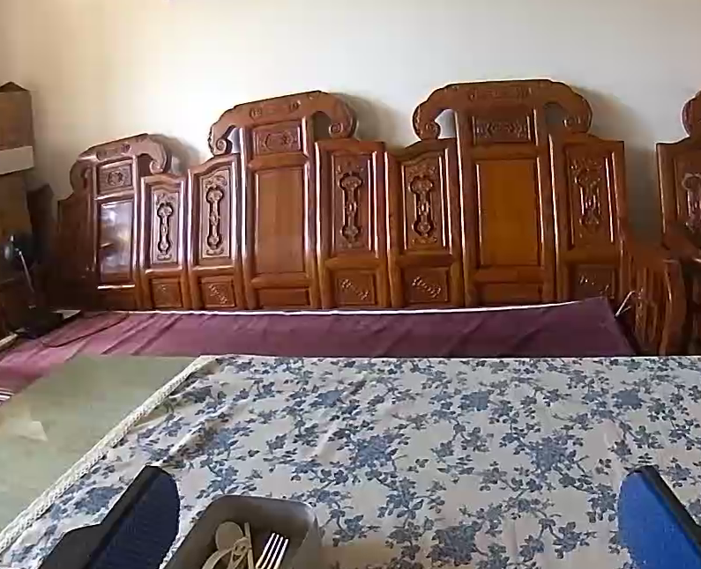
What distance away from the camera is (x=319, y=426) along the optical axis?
0.769m

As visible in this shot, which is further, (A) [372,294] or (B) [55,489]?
(A) [372,294]

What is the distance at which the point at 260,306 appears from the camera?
1.768 m

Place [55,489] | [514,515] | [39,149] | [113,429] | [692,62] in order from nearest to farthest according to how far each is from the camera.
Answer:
1. [514,515]
2. [55,489]
3. [113,429]
4. [692,62]
5. [39,149]

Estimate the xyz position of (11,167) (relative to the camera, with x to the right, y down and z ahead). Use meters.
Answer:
(-1.405, -0.501, 1.897)

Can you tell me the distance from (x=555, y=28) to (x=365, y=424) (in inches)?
51.10

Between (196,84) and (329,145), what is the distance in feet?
1.913

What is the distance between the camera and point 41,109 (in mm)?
2047

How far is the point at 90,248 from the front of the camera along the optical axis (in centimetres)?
201.3

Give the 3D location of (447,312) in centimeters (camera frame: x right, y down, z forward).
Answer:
(26.6, 7.6, 147.7)

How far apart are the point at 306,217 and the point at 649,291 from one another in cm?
104.1

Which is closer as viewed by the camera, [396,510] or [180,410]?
[396,510]

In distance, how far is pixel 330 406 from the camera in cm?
82.5

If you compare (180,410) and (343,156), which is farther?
(343,156)

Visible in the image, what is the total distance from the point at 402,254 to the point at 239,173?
2.038 feet

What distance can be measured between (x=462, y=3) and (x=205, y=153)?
3.297 ft

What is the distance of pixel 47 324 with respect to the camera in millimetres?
1847

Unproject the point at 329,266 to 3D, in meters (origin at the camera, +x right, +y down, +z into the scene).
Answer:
(-0.066, -0.056, 1.684)

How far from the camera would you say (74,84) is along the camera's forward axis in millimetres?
1962

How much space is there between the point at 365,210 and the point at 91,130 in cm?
123.9

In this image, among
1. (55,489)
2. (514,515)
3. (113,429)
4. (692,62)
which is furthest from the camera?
(692,62)

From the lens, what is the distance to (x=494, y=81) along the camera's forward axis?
1.474 metres

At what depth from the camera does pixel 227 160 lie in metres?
1.787
